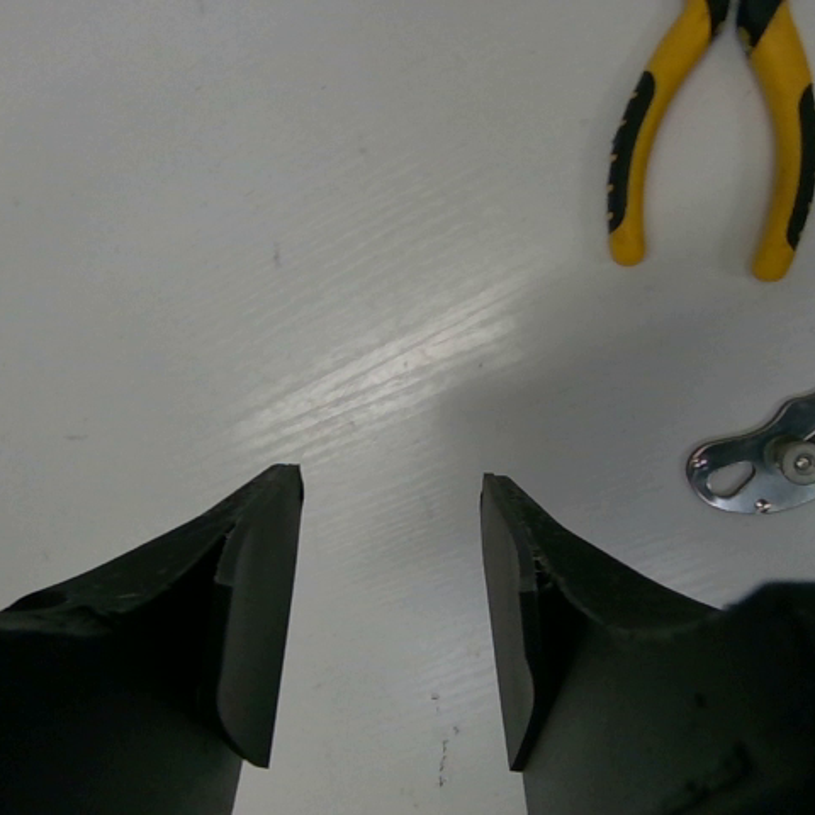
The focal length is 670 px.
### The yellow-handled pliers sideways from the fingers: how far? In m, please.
right: 0.114

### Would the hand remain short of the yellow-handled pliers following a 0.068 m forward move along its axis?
Yep.

